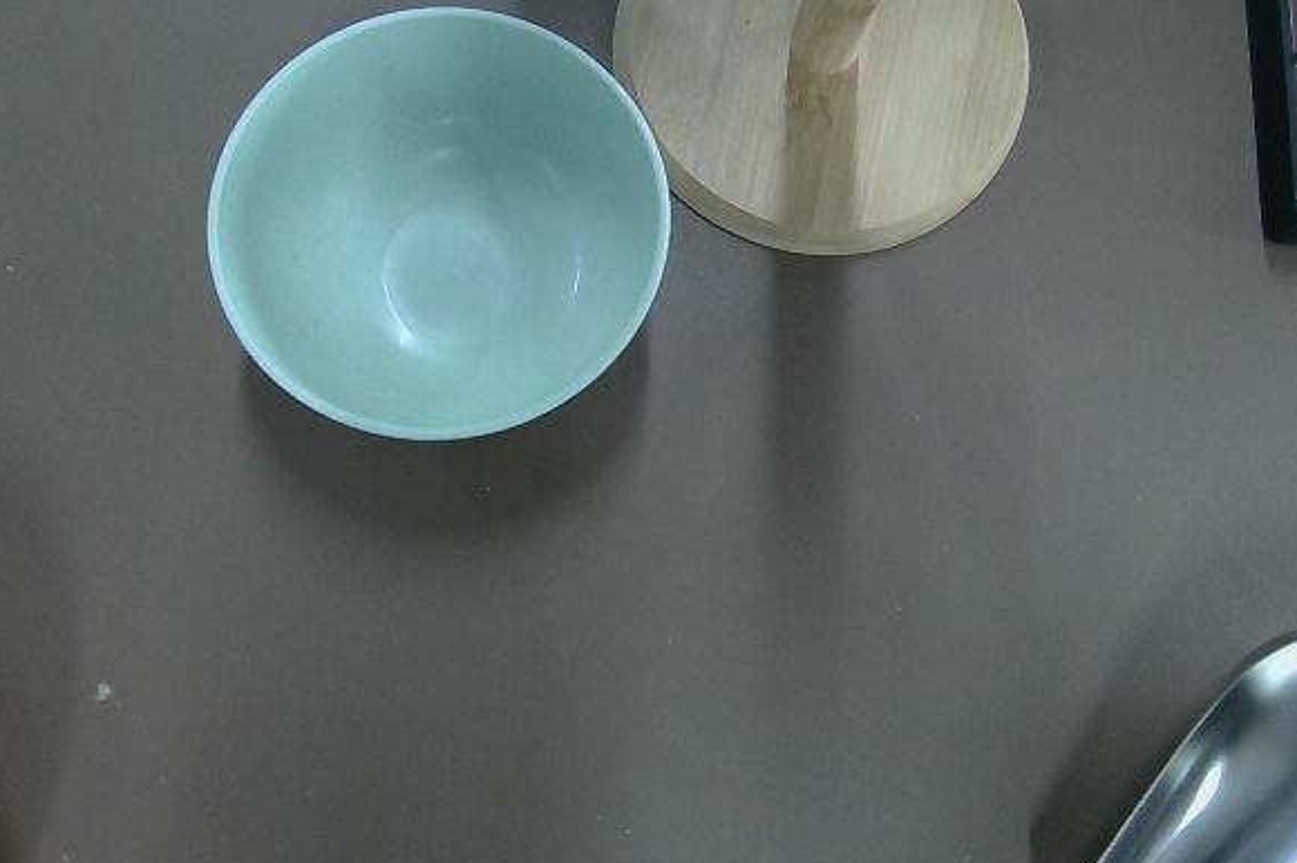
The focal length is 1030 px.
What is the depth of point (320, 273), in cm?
33.4
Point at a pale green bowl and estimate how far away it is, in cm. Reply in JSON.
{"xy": [437, 229], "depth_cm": 35.3}
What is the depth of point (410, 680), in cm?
33.0
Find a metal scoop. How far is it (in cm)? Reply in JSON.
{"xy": [1237, 828], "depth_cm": 30.7}
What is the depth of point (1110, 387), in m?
0.357
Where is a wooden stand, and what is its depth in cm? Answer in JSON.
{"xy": [824, 57], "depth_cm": 35.7}
